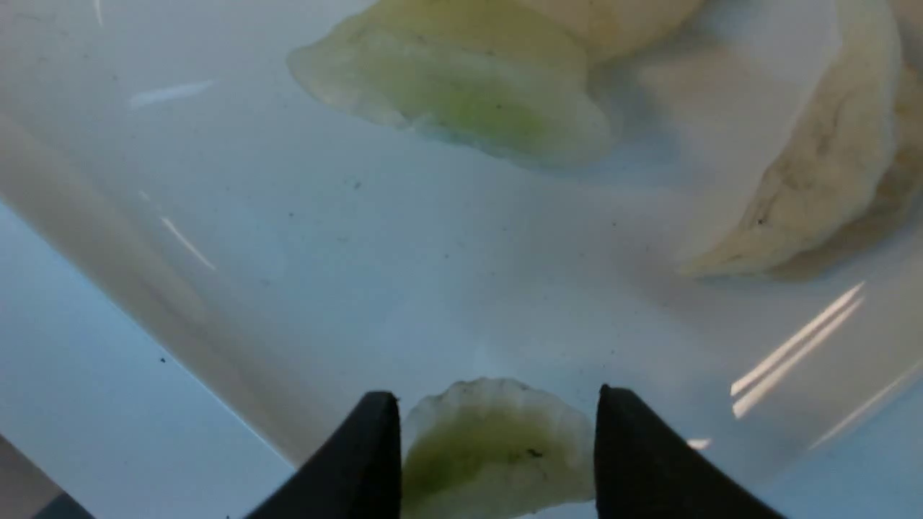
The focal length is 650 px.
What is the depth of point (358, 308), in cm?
16.5
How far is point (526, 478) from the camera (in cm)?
11.5
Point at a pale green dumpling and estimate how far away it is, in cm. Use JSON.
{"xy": [456, 69], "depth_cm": 12.2}
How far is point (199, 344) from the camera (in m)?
0.18
